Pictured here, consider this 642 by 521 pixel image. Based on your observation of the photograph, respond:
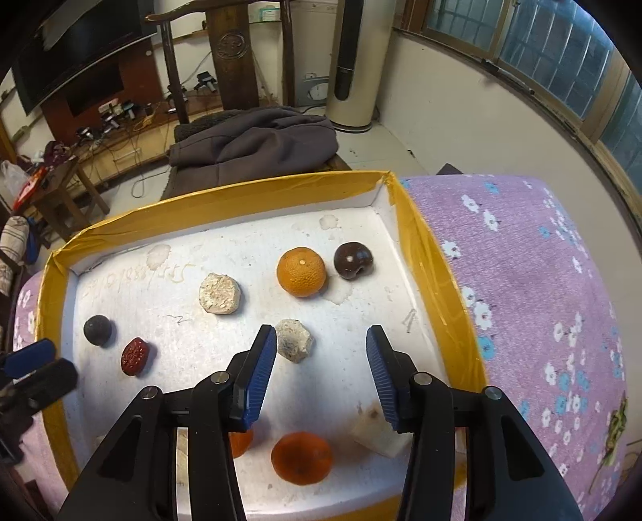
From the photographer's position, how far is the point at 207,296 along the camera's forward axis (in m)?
0.15

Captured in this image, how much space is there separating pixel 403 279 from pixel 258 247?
0.11m

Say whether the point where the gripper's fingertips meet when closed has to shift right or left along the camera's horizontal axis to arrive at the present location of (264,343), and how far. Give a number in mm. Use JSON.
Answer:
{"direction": "left", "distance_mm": 25}

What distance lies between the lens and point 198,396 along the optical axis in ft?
0.21

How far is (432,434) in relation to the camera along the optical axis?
0.05 m

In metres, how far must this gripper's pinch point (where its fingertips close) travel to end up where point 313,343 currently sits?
0.03

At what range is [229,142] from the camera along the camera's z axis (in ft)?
1.79

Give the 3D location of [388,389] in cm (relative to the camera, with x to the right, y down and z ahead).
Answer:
(2.5, 4.4, 7.9)

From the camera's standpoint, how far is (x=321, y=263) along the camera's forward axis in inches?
6.15

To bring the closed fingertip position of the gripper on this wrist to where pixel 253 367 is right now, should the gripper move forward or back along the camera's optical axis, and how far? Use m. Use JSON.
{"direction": "back", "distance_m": 0.044}

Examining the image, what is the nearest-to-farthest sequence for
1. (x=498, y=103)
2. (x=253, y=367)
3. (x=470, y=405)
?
(x=470, y=405) → (x=253, y=367) → (x=498, y=103)

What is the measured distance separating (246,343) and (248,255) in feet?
0.21

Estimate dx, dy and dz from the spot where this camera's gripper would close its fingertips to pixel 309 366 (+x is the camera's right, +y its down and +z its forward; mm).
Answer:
(-7, 27, 20)

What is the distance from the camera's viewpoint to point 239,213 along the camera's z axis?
181 mm

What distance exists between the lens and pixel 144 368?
0.13 m

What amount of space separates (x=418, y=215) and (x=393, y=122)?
1794 mm

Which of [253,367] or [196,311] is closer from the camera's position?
[253,367]

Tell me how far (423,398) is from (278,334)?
99 mm

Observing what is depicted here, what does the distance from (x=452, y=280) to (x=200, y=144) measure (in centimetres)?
61.3

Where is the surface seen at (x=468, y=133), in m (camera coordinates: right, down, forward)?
(0.788, -0.704, 0.981)

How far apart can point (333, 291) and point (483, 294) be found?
14.1 cm

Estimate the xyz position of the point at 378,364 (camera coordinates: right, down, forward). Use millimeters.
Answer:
(25, 40, 94)

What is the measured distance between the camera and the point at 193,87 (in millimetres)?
1240

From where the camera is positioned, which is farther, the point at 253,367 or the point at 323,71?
the point at 323,71

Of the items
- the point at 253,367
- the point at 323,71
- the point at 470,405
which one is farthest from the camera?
the point at 323,71

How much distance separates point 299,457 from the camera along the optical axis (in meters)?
0.10
